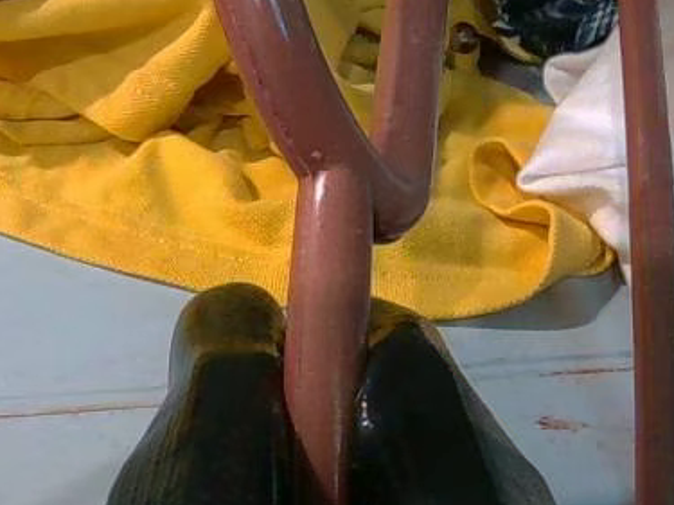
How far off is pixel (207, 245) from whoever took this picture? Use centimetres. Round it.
18 cm
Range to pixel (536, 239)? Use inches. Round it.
7 in
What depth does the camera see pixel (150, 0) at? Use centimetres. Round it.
20 cm
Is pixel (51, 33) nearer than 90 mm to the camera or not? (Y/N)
N
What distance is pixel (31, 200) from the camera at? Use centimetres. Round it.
19 cm
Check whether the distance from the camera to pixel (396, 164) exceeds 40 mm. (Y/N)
Y
